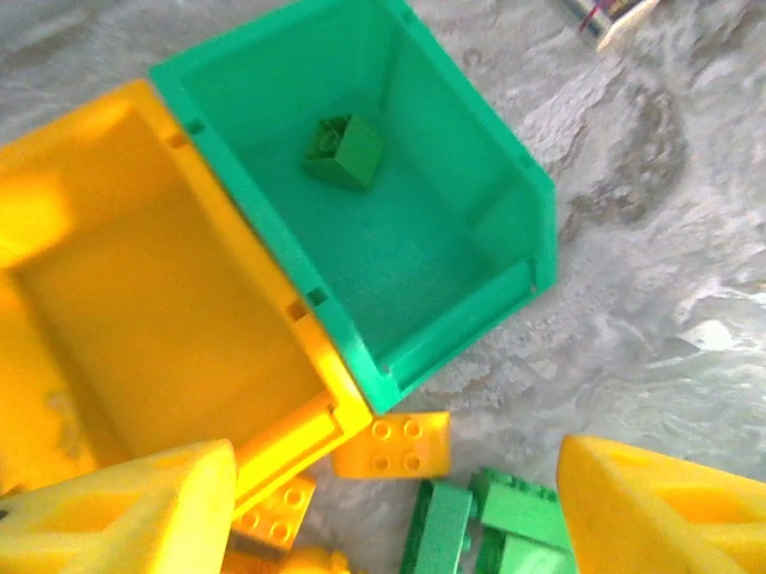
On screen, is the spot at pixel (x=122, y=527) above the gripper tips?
no
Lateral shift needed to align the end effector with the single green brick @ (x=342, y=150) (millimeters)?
left 29
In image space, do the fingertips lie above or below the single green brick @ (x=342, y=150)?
below
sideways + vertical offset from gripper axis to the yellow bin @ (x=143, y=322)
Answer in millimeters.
left 135 and down 53
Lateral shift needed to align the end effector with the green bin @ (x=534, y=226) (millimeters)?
right 67
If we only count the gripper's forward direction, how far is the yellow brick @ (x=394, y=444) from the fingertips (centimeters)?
11.1
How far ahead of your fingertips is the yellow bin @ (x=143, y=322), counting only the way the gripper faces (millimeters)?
147
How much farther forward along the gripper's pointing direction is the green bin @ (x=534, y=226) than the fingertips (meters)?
0.148
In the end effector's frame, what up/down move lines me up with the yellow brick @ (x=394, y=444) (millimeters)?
down 102
